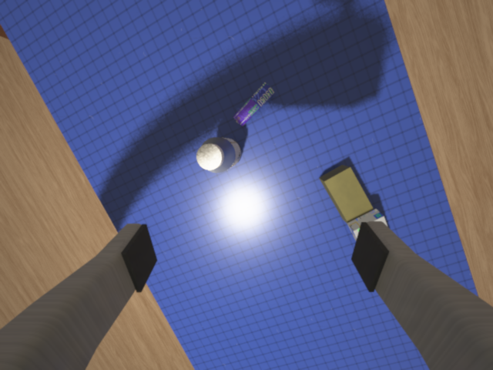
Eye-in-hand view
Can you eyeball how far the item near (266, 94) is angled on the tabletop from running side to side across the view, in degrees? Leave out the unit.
45

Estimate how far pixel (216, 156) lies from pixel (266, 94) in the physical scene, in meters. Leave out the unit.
0.141

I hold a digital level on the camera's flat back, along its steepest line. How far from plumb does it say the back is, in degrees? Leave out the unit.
77

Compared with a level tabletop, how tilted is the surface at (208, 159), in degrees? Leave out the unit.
0

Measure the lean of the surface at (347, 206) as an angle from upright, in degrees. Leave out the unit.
90

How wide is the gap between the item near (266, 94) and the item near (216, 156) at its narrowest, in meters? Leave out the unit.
0.026

